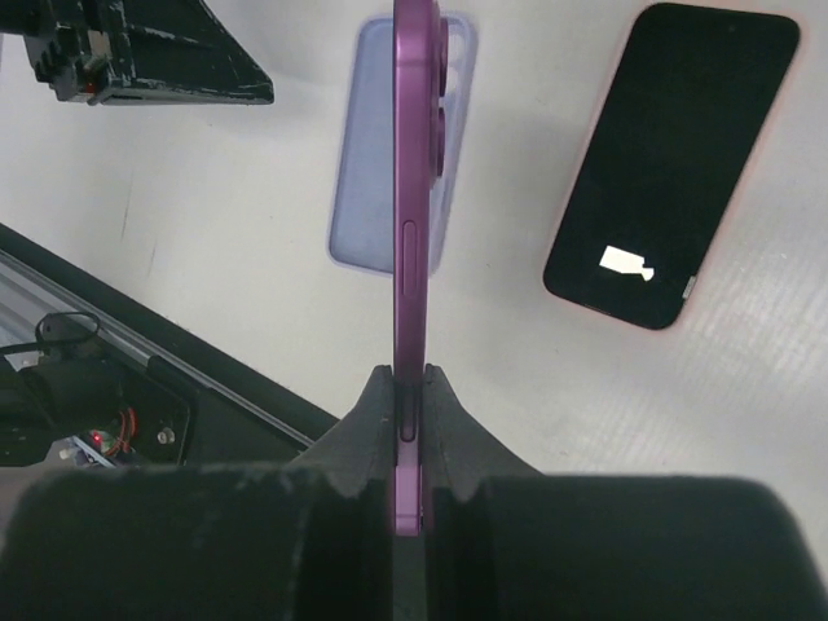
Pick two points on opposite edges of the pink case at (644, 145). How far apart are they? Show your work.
Real size: about 6.9 cm
Edges: (595, 126), (736, 182)
Apparent size = sqrt((736 - 595)^2 + (182 - 126)^2) = 152 px
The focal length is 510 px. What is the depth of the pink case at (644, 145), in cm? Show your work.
Distance = focal length * real size / apparent size = 510 * 6.9 / 152 = 23.2 cm
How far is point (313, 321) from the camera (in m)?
0.35
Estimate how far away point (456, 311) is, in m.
0.30
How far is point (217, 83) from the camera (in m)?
0.25
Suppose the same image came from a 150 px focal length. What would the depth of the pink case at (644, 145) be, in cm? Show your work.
Distance = focal length * real size / apparent size = 150 * 6.9 / 152 = 6.8 cm
